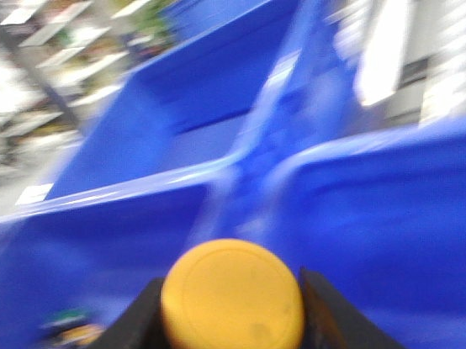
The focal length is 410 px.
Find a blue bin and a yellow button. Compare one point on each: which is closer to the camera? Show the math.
Blue bin: at (200, 107), depth ≈ 75.9 cm
Yellow button: at (232, 300), depth ≈ 9.8 cm
Compare the depths: 9.8 < 75.9
Closer: yellow button
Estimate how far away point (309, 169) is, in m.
0.31
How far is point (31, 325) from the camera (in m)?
0.61
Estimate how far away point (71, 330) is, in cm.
56.7
